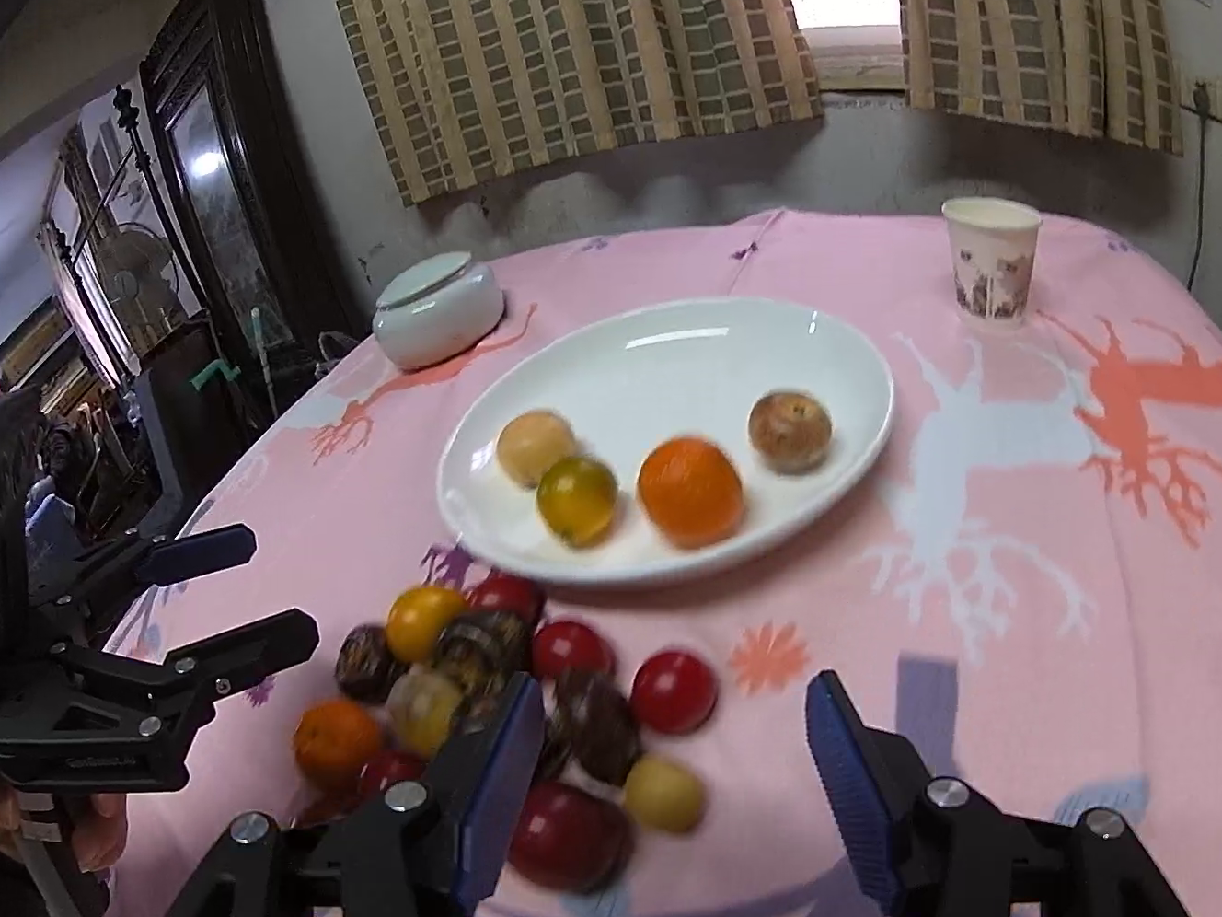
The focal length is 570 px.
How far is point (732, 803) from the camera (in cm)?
18.1
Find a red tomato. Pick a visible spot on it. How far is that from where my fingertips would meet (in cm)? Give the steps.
Where the fingertips would meet: at (682, 698), depth ≈ 12.9 cm
Red tomato: at (674, 690), depth ≈ 19.3 cm
Forward = object depth - fingertip depth = 19.3 - 12.9 = 6.4 cm
Right of the fingertips ≈ -0.2 cm
Down from the fingertips ≈ 1.5 cm
Straight-line distance = √(forward² + right² + down²) = √(6.4² + (-0.2)² + 1.5²) = 6.6 cm
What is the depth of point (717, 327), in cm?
37.4
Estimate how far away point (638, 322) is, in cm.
38.9
